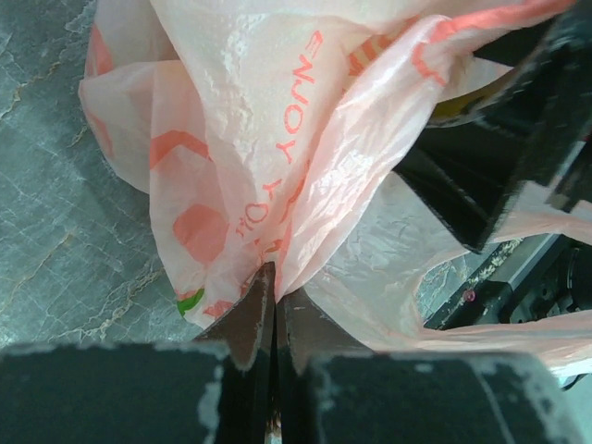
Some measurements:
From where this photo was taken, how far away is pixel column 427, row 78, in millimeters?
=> 110 millimeters
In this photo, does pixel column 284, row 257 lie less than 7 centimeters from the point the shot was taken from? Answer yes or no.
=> No
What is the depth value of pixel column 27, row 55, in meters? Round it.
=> 0.16 meters
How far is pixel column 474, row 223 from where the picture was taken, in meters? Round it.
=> 0.16 meters
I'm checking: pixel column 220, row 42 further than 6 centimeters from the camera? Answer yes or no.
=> Yes
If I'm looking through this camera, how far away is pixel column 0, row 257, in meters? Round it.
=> 0.15 meters
